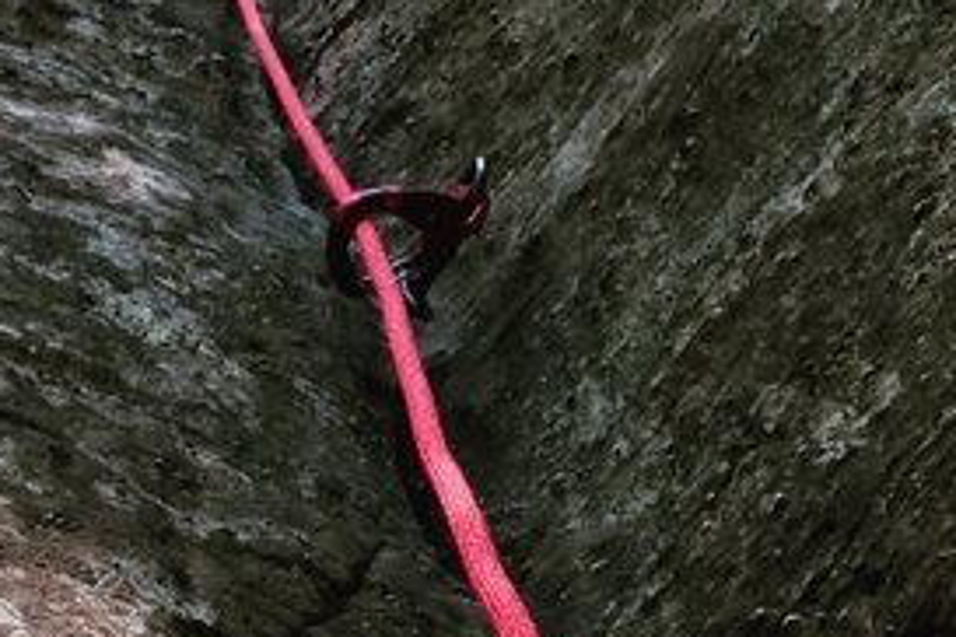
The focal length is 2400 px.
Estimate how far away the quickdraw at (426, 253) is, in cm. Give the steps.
Edges: (327, 222), (486, 222)
Actual size ≈ 19.9 cm
Size in pixels = 486 - 327 = 159 px
Distance from the camera = focal length · actual size / size in pixels = 2400 · 19.9 / 159 = 300.4 cm
